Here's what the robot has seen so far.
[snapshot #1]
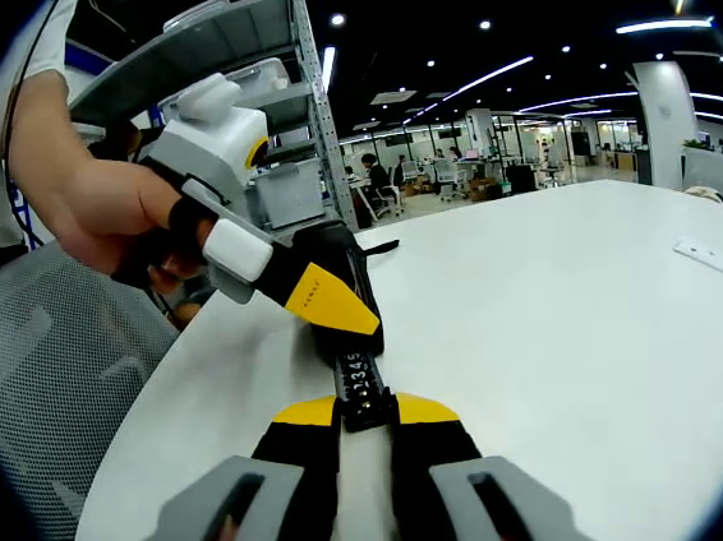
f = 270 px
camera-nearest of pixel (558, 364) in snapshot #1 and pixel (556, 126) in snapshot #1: pixel (558, 364) in snapshot #1
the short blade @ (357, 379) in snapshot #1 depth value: 13.7 centimeters
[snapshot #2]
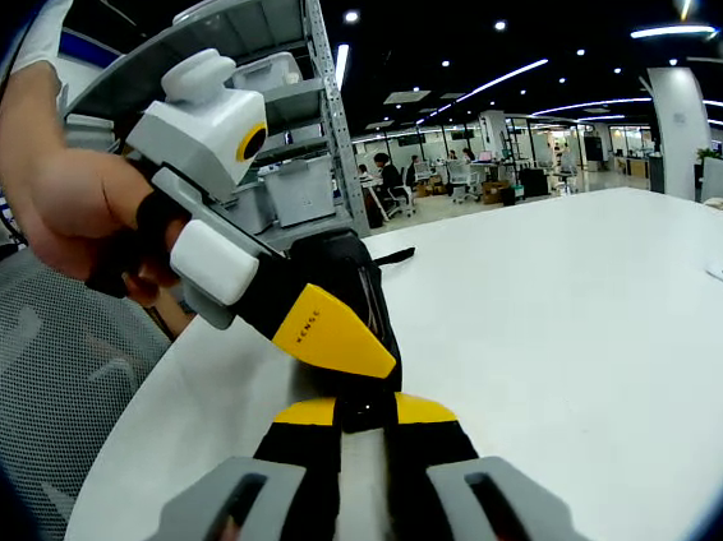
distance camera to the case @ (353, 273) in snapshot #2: 12.2 centimeters
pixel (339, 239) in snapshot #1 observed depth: 17.0 centimeters
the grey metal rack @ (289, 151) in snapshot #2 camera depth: 200.2 centimeters
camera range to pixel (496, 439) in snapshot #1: 9.0 centimeters
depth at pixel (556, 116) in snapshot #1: 441.2 centimeters
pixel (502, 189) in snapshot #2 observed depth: 399.4 centimeters
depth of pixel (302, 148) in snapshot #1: 205.3 centimeters
